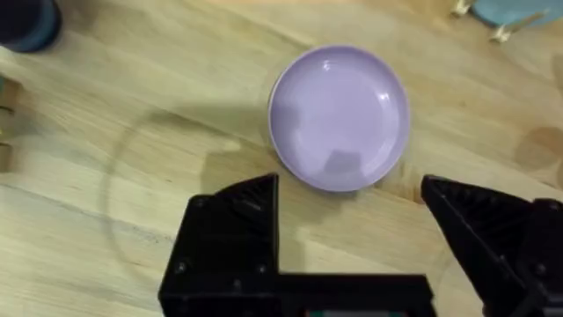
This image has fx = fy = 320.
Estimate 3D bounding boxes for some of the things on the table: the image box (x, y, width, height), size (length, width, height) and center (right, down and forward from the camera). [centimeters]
- purple plate: [268, 46, 142, 146]; [17.3, 16.8, 2.1]; [7.1, -4.8, 40.0] cm

